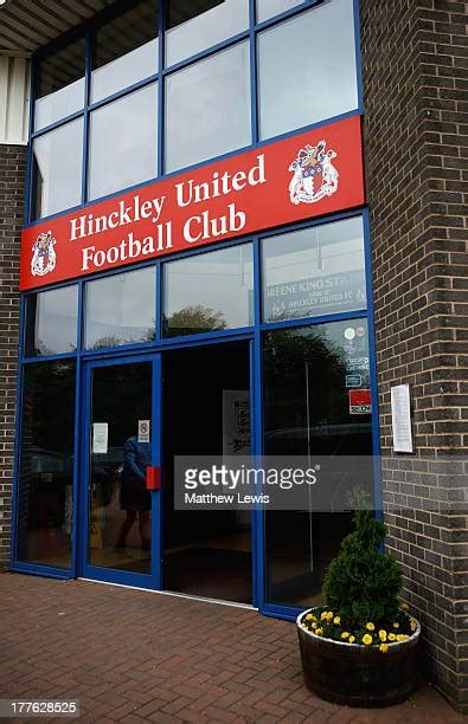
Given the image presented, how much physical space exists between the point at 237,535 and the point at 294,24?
7050mm

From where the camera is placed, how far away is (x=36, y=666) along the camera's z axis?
13.7ft

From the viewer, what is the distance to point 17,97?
25.8 ft

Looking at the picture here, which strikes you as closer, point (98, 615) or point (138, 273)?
point (98, 615)

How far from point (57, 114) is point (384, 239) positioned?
5190 mm

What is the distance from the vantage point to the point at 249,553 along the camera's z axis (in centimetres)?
793

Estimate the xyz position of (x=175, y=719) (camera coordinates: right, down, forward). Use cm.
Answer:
(-33, 207, 340)

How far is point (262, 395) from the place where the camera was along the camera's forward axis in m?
5.42

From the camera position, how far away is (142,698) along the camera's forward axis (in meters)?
3.66

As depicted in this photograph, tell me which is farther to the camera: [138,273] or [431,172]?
[138,273]

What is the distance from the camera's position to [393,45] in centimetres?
445

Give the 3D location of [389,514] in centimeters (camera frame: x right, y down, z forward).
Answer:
(117, 115, 445)

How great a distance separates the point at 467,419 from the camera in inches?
144

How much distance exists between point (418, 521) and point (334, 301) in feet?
6.55

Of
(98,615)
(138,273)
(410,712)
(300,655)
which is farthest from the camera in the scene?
(138,273)

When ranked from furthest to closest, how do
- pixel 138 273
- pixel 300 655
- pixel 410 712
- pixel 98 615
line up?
1. pixel 138 273
2. pixel 98 615
3. pixel 300 655
4. pixel 410 712

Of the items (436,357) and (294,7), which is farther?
(294,7)

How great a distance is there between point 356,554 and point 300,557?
1.47 m

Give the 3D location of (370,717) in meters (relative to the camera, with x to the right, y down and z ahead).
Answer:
(0.78, 2.04, 3.38)

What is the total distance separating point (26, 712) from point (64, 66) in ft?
24.0

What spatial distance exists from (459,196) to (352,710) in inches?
129

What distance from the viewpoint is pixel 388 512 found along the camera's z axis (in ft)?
14.7

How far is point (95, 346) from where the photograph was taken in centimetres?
686
